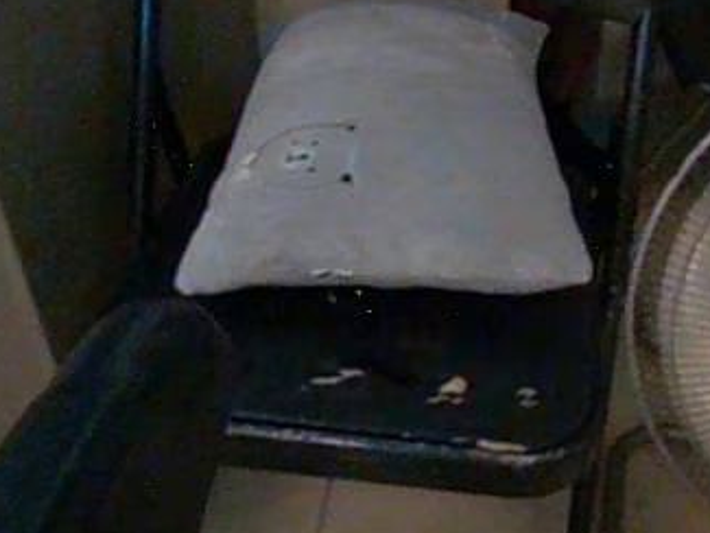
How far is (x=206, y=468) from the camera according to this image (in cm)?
9.8

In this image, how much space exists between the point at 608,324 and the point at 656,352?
4.46 inches

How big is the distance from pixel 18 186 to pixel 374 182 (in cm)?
25.0

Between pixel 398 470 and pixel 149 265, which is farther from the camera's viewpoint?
pixel 149 265

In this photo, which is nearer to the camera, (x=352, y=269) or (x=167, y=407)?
(x=167, y=407)

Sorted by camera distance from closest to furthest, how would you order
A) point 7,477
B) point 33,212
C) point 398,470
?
point 7,477 → point 398,470 → point 33,212

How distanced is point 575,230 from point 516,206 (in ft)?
0.145

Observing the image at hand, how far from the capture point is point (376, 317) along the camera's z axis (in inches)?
25.57

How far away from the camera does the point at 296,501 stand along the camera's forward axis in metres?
0.959

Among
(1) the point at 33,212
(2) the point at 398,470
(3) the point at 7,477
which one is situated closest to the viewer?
(3) the point at 7,477

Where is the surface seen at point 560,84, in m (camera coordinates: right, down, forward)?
(0.200, -0.177, 0.841)

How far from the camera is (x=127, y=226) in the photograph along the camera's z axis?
802 millimetres

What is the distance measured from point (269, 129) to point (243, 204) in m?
0.071

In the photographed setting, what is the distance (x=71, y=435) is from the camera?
0.072 meters

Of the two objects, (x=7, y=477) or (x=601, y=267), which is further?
(x=601, y=267)

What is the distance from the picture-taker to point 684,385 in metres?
0.704

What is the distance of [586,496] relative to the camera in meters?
0.678

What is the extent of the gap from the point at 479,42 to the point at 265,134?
0.657ft

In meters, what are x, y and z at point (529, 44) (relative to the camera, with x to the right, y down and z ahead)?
(0.160, -0.202, 0.791)

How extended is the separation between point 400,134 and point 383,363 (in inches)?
6.55

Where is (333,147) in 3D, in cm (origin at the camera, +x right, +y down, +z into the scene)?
(-1.4, -8.5, 63.8)

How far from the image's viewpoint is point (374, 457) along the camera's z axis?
0.573 metres

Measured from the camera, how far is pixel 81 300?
0.740 meters
